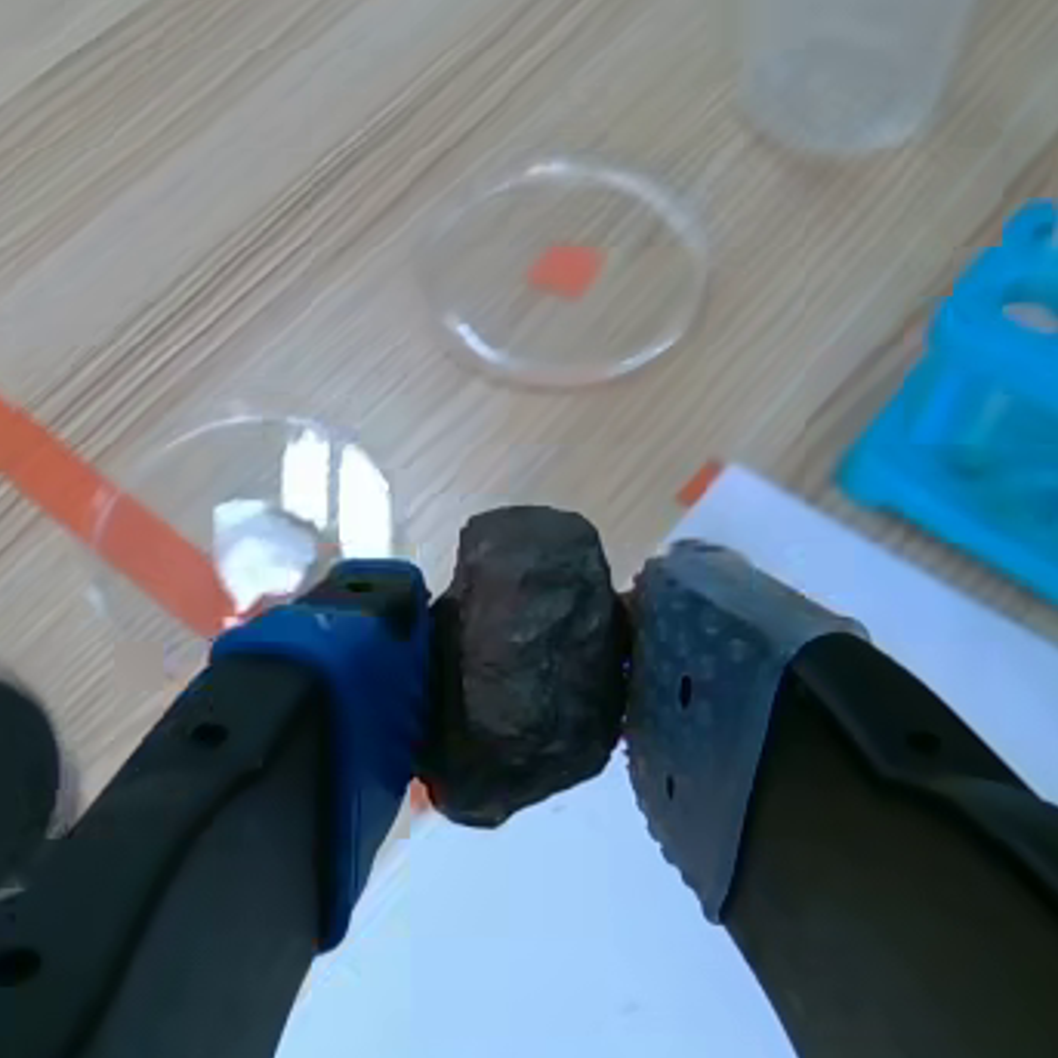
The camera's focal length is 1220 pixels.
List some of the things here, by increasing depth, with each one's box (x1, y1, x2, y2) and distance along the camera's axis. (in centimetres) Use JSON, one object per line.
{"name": "clear petri dish", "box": [99, 413, 401, 694], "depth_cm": 34.9}
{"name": "clear petri dish", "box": [416, 157, 709, 389], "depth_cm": 39.6}
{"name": "orange tape strip", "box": [527, 244, 605, 302], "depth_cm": 39.6}

